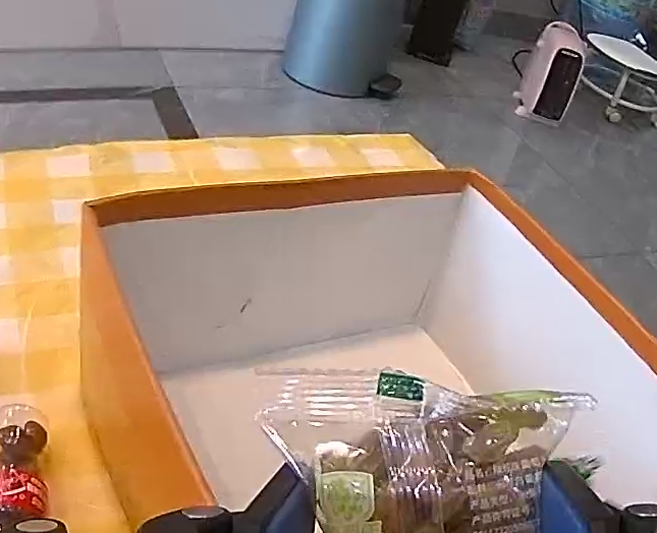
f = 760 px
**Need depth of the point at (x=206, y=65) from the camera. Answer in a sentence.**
The camera is 1.62 metres from the point at (x=206, y=65).

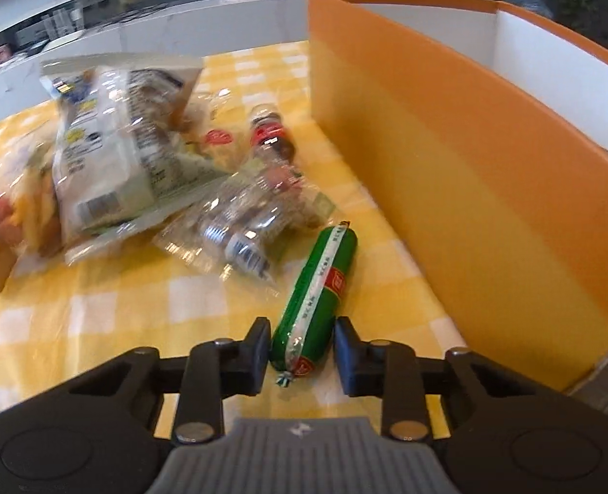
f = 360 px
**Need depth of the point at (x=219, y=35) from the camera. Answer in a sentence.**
The camera is 1.35 metres from the point at (x=219, y=35).

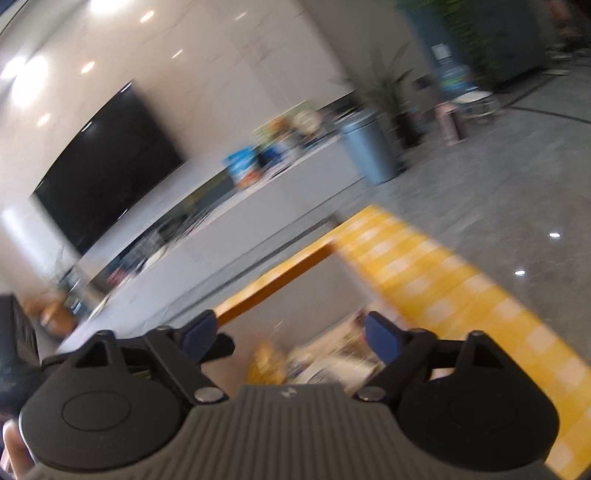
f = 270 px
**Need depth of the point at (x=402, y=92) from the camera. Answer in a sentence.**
The camera is 1.67 metres from the point at (x=402, y=92).

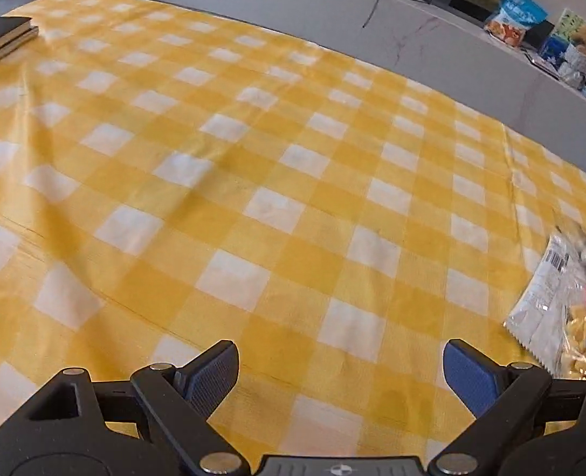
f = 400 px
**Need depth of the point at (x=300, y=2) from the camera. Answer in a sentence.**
The camera is 1.39 metres from the point at (x=300, y=2).

